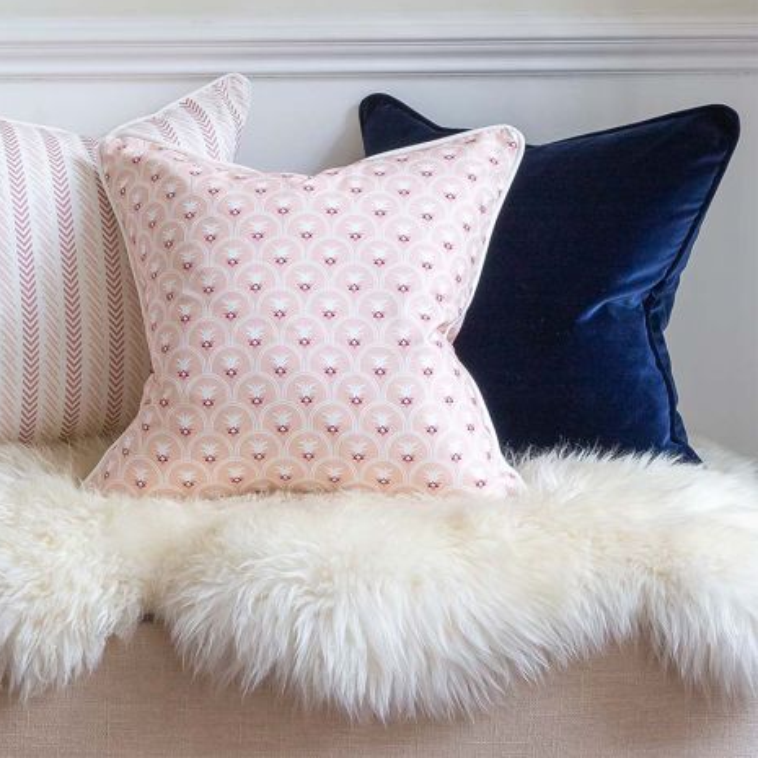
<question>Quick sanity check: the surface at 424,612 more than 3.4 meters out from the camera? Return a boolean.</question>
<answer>False</answer>
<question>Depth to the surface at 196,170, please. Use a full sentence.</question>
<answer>Measured from the camera, the surface at 196,170 is 2.07 meters away.</answer>
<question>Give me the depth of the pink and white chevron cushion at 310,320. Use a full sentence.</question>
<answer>The camera's distance to the pink and white chevron cushion at 310,320 comes out to 1.96 meters.</answer>
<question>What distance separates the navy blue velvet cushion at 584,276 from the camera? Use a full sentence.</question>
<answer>From where the picture was taken, the navy blue velvet cushion at 584,276 is about 2.14 meters away.</answer>
